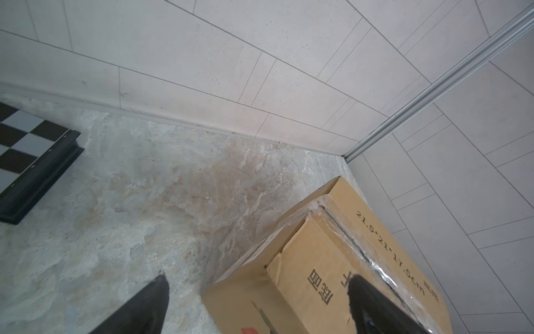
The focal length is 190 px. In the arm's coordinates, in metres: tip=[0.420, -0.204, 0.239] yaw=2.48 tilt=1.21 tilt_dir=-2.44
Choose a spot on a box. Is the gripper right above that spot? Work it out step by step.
Box: at (280, 291)
Spot straight below the gripper: (174, 322)
Offset right in the picture ≈ 0.038 m
Offset up in the picture ≈ 0.006 m
Picture right, in the arm's axes = (cos(yaw), sin(yaw)) = (cos(2.48), sin(2.48)) = (-0.789, 0.614)
Picture up, in the arm's axes = (-sin(yaw), cos(yaw)) = (-0.614, -0.789)
Move = offset right * picture right + offset up * picture up = 0.038 * (-0.789, 0.614) + 0.006 * (-0.614, -0.789) = (-0.034, 0.019) m
Goal = tip + move = (0.420, -0.204) + (-0.034, 0.019) = (0.386, -0.185) m
Length of the move = sqrt((-0.034)^2 + 0.019^2) = 0.039 m
Lined up (within 0.02 m)? 0.039 >= 0.02, so no
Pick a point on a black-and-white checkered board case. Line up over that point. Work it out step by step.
Black-and-white checkered board case: at (39, 150)
Spot straight below the gripper: (174, 322)
Offset right in the picture ≈ -0.218 m
Offset up in the picture ≈ 0.161 m
Picture right, in the arm's axes = (cos(yaw), sin(yaw)) = (cos(2.48), sin(2.48)) = (-0.789, 0.614)
Picture up, in the arm's axes = (-sin(yaw), cos(yaw)) = (-0.614, -0.789)
Move = offset right * picture right + offset up * picture up = -0.218 * (-0.789, 0.614) + 0.161 * (-0.614, -0.789) = (0.073, -0.261) m
Goal = tip + move = (0.420, -0.204) + (0.073, -0.261) = (0.493, -0.465) m
Length of the move = sqrt(0.073^2 + (-0.261)^2) = 0.271 m
Already lined up (within 0.02 m)? 0.271 >= 0.02, so no
